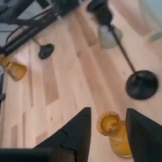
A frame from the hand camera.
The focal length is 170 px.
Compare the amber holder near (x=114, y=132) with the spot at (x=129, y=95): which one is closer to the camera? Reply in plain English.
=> When the amber holder near (x=114, y=132) and the spot at (x=129, y=95) are compared by distance to the camera, the closer is the amber holder near (x=114, y=132).
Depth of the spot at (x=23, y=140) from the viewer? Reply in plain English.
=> The range from the camera to the spot at (x=23, y=140) is 45.1 cm.
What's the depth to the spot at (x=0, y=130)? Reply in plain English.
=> The depth of the spot at (x=0, y=130) is 52.7 cm.
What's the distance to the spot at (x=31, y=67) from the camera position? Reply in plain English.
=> From the viewpoint of this photo, the spot at (x=31, y=67) is 62.9 cm away.
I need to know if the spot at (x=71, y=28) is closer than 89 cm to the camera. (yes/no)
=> Yes
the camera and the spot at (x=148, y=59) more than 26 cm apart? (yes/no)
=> Yes
